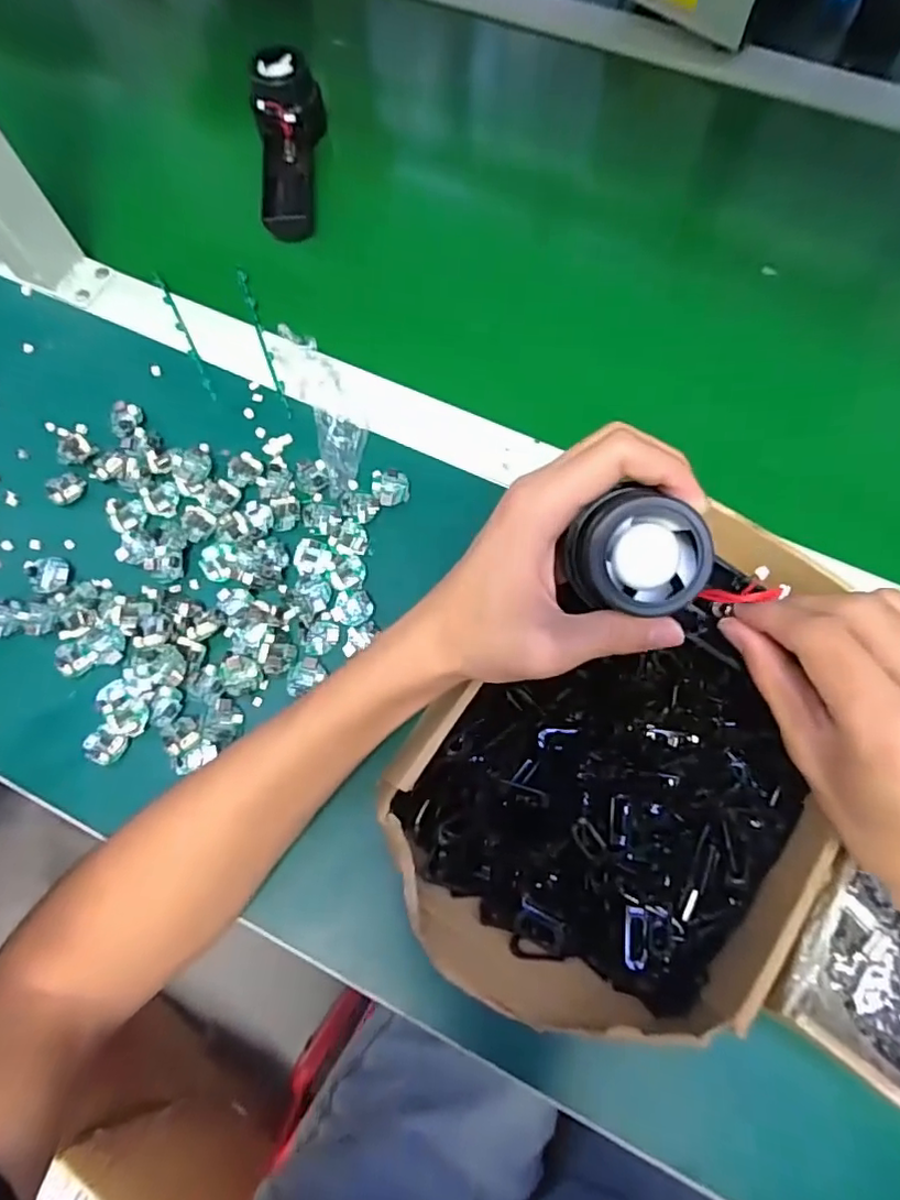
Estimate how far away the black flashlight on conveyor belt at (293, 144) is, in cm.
49.4
